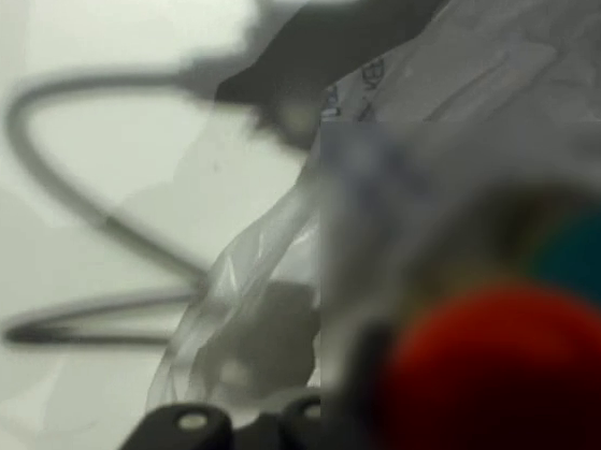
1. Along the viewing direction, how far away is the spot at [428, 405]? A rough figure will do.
135 mm.
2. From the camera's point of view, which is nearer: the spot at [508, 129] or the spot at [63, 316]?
The spot at [508, 129].
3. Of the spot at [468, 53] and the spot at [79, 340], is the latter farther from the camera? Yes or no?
Yes.
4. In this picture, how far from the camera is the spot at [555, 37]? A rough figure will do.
185 mm.
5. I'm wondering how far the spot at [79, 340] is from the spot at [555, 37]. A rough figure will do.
185 mm.
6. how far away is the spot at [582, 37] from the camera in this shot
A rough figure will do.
185 mm.
